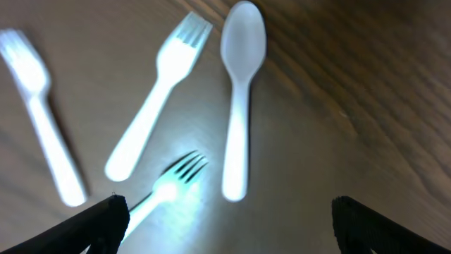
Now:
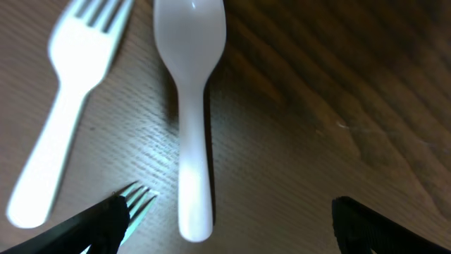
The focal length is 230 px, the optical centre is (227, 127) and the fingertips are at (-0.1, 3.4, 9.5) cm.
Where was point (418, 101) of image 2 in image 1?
[399, 99]
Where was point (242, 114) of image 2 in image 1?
[273, 105]
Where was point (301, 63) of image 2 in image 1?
[314, 70]
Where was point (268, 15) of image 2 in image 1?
[292, 39]
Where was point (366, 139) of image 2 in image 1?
[362, 125]
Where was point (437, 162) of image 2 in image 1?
[420, 147]
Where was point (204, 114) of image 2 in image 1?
[249, 102]
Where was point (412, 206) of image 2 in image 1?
[404, 184]
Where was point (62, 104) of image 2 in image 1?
[156, 93]
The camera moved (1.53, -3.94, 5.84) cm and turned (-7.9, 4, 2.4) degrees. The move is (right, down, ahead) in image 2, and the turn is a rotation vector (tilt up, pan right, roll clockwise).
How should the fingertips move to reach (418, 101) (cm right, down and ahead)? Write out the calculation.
In image 1: (399, 99)
Lens distortion: small
Without the rotation = (399, 99) rotated by (7.9, -4, -2.4) degrees = (378, 61)
Shift in x = 378 - 418 = -40 px
Pixels from centre = 378 - 227 = 151 px
Depth = (focal length × move right - pixels from centre × move ahead) / shift = (230 × 1.53 - 151 × 5.84) / (-40) = (351.9 - 881.84) / (-40) = -529.94 / (-40) = 13.2 cm
Right of the camera ≈ 11.2 cm
Down from the camera ≈ -1.5 cm
Offset = (right, down, depth) - fingertips = (11.2, -1.5, 13.2) - (-0.1, 3.4, 9.5) = (11.3, -4.9, 3.7) cm
If I closed now, would that point be between the fingertips? no
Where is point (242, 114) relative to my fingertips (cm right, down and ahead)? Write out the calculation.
In image 1: (273, 105)
Lens distortion: small
Without the rotation = (273, 105) rotated by (7.9, -4, -2.4) degrees = (256, 71)
Shift in y = 71 - 114 = -43 px
Pixels from centre = 71 - 127 = -56 px
Depth = (focal length × move down - pixels from centre × move ahead) / shift = (230 × (-3.94) - (-56) × 5.84) / (-43) = (-906.2 - (-327.04)) / (-43) = -579.16 / (-43) = 13.5 cm
Right of the camera = (x - centre x) × depth / focal length = (242 - 227) × 13.5 / 230 = 0.9 cm
Down from the camera = (y - centre y) × depth / focal length = (114 - 127) × 13.5 / 230 = -0.8 cm
Offset = (right, down, depth) - fingertips = (0.9, -0.8, 13.5) - (-0.1, 3.4, 9.5) = (1.0, -4.2, 4.0) cm
If I closed now, would that point be between the fingertips? no
